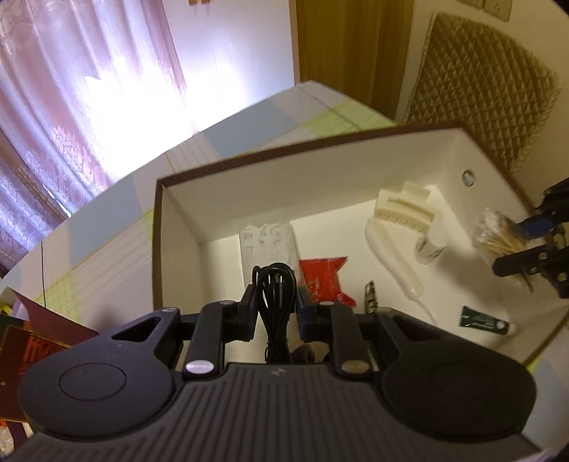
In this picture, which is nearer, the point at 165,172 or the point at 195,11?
the point at 165,172

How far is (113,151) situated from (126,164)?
0.111m

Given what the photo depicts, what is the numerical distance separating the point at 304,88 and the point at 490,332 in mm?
536

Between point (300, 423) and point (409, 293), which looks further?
point (409, 293)

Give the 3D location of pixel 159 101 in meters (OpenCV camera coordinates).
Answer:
(-0.574, -0.603, 1.084)

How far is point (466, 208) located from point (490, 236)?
15.2 centimetres

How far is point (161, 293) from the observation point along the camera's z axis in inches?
6.62

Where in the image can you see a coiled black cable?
(276, 288)

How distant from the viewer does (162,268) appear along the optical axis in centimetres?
18.3

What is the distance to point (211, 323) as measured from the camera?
8.4 centimetres

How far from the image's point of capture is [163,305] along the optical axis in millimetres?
165

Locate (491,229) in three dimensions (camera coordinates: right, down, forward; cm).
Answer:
(15.8, 0.2, 15.0)

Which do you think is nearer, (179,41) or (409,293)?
(409,293)

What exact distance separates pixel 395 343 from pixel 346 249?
23.0cm

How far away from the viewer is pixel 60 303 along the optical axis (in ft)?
0.899

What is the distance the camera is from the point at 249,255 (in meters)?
0.275

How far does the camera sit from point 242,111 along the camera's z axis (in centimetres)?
47.1

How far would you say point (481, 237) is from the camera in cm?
15.8
